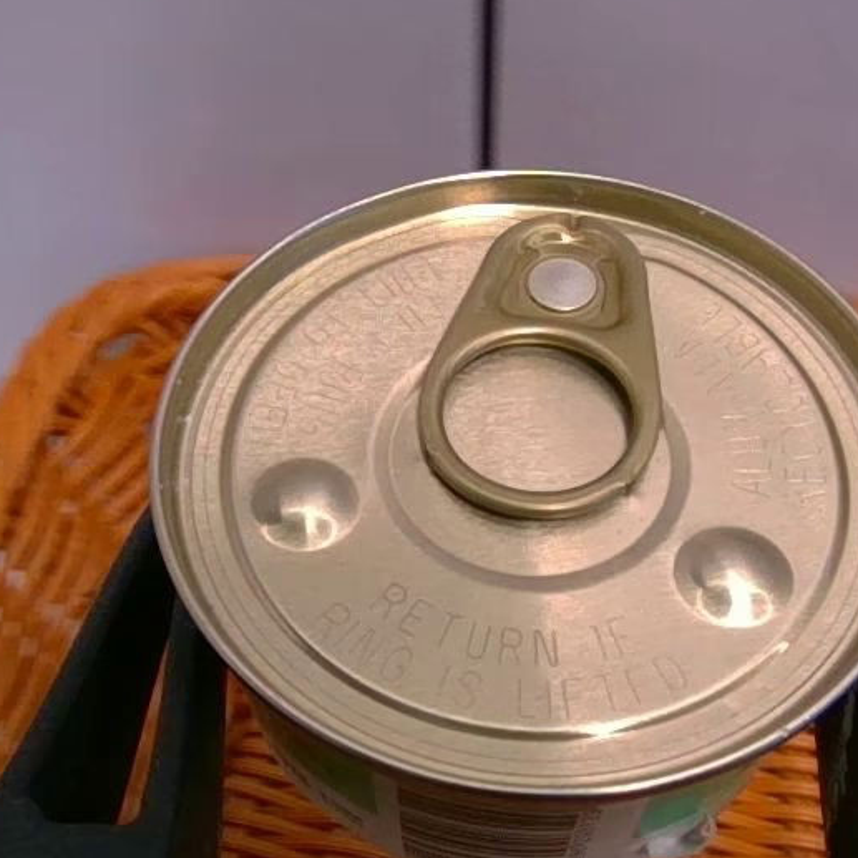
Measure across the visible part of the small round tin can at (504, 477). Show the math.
True size ≈ 6.7 cm
Opposite edges: (268, 254), (782, 741)
Size in the image = √((782 - 268)² + (741 - 254)²) = 708 px
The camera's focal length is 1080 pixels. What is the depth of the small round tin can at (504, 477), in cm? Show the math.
Depth = focal length × true size / size in the image = 1080 × 6.7 / 708 = 10.2 cm
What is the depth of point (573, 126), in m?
0.198
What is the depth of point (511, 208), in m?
0.114
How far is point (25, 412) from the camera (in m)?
0.203
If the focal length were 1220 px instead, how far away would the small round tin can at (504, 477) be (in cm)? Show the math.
Depth = focal length × true size / size in the image = 1220 × 6.7 / 708 = 11.5 cm
